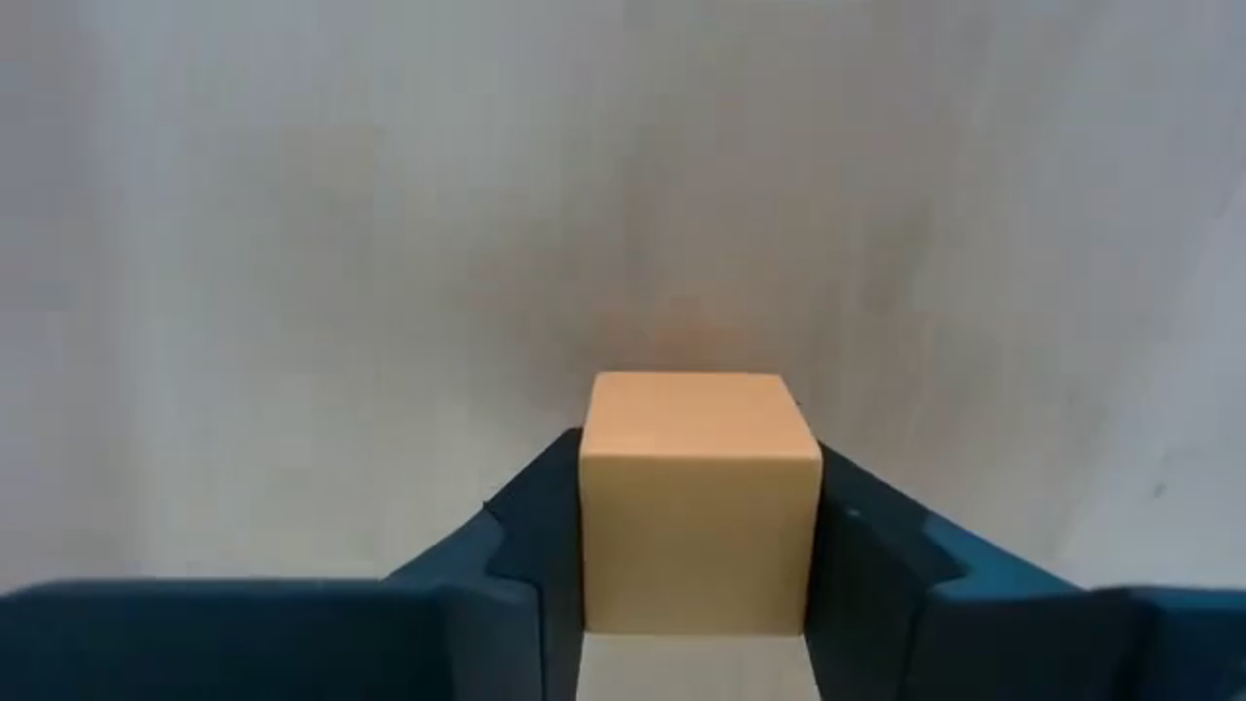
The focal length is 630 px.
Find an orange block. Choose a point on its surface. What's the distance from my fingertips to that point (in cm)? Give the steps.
Where the fingertips would meet: at (687, 469), depth ≈ 11.0 cm
Orange block: at (696, 501), depth ≈ 8.4 cm
Ahead = object depth − fingertip depth = 8.4 − 11.0 = -2.6 cm
Right of the fingertips ≈ -0.1 cm
Down from the fingertips ≈ 0.0 cm
Total distance = √(ahead² + right² + down²) = √((-2.6)² + (-0.1)² + 0.0²) = 2.6 cm
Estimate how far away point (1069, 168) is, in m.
0.11
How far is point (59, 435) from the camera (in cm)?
12.8
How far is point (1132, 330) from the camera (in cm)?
11.9
